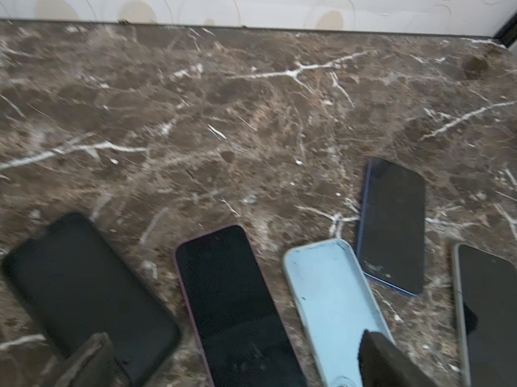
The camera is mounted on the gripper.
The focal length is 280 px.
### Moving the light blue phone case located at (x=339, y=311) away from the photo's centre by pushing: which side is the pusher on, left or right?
Left.

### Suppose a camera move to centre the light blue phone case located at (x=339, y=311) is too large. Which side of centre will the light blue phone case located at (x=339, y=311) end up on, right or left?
Left.

